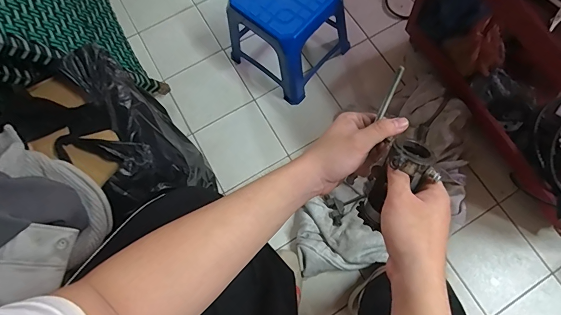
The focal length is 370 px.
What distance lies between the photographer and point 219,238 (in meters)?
0.386

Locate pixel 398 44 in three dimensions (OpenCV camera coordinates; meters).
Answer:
(0.372, -0.358, 1.105)

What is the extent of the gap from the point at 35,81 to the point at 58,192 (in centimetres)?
29.4

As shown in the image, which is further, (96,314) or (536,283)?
(536,283)

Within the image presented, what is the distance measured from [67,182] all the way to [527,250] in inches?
41.42

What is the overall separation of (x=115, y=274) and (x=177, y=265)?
0.181 feet

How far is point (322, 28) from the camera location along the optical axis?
1074 millimetres

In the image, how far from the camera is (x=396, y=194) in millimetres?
358

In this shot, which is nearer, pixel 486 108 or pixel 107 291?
pixel 107 291

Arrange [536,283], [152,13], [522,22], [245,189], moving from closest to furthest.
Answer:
[245,189]
[522,22]
[536,283]
[152,13]

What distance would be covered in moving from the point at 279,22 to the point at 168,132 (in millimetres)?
370

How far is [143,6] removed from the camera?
4.138 feet

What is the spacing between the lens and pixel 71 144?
0.776m

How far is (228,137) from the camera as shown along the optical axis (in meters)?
1.056

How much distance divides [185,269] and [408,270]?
21.1cm

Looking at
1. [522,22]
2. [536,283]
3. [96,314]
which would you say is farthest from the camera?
[536,283]

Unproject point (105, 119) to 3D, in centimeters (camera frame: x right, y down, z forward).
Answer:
(-35.1, -7.9, 77.2)

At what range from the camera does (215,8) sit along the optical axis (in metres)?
1.243

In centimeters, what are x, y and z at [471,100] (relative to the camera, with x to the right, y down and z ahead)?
(51.2, -15.3, 93.3)

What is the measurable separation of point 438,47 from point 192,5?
31.32 inches

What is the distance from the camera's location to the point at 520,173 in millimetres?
858

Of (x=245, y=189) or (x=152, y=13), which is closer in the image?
(x=245, y=189)

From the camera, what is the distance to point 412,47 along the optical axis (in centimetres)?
108.5
